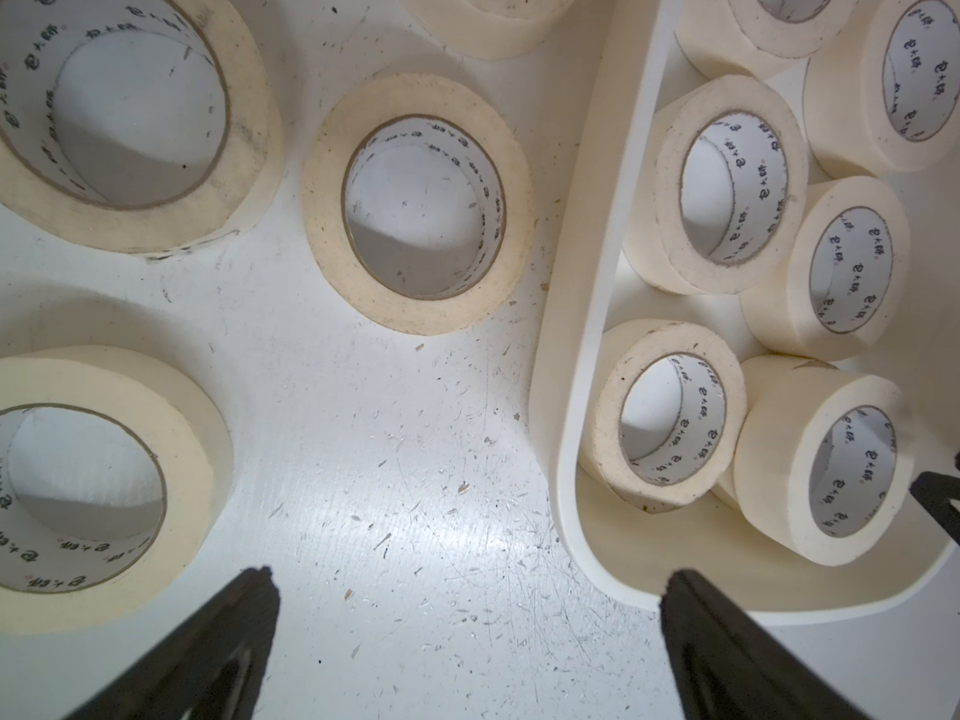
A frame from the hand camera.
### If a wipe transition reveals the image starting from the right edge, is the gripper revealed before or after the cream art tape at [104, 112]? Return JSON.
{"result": "before"}

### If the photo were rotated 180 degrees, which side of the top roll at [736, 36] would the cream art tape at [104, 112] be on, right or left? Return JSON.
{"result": "right"}

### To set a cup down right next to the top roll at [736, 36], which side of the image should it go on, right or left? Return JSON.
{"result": "right"}

